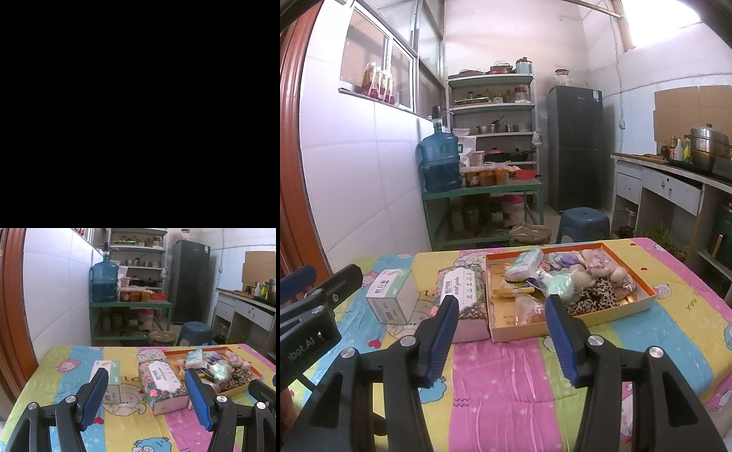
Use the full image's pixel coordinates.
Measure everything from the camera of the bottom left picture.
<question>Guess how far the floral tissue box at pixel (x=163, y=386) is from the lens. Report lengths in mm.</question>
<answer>293 mm</answer>
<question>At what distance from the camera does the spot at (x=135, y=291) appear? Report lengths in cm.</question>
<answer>133.3 cm</answer>
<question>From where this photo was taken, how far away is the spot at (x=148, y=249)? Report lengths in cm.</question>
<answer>212.5 cm</answer>
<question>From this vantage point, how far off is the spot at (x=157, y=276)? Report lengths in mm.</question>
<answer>2450 mm</answer>
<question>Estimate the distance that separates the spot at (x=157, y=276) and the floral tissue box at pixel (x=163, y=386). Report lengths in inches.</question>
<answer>99.2 in</answer>
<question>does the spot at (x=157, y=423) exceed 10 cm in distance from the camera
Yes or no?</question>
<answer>yes</answer>
